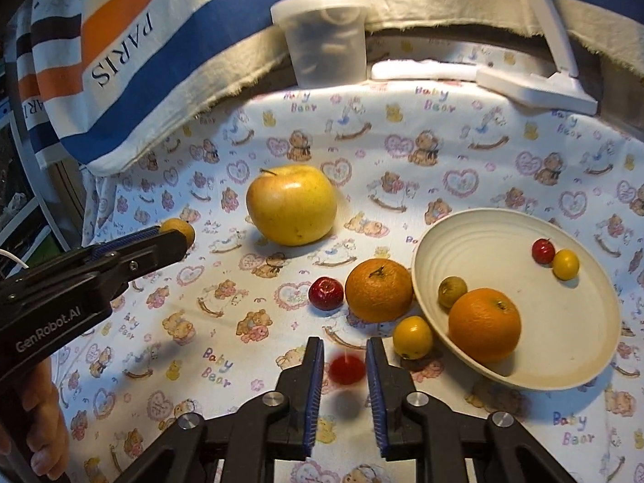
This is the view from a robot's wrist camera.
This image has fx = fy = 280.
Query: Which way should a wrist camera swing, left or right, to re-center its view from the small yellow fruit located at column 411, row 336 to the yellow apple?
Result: Left.
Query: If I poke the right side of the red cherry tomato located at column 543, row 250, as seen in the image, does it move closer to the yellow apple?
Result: Yes.
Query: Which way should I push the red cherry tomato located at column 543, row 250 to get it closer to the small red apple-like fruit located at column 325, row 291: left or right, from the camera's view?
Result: Left.
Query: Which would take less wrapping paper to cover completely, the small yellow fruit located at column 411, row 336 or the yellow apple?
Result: The small yellow fruit.
